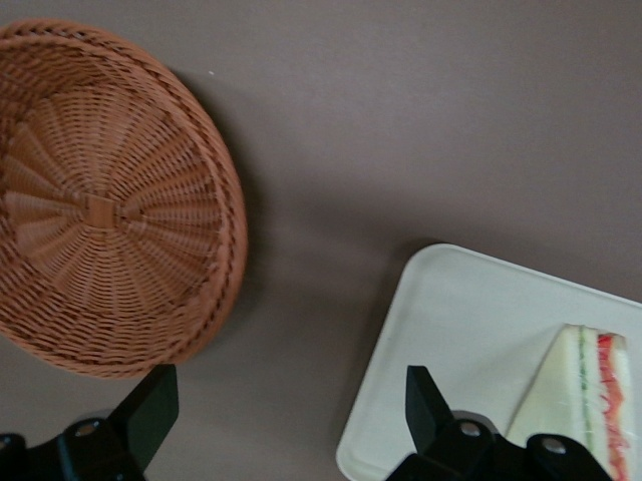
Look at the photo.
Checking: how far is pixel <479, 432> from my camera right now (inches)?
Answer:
4.0 in from the camera.
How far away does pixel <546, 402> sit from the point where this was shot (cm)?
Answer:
About 33.5 cm.
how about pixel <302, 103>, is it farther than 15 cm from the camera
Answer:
Yes.
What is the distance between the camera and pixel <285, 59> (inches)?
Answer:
Maybe 12.3 in.
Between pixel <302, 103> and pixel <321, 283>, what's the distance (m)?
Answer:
Around 0.156 m, point to point.
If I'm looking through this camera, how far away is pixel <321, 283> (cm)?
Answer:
It's about 35.7 cm away.
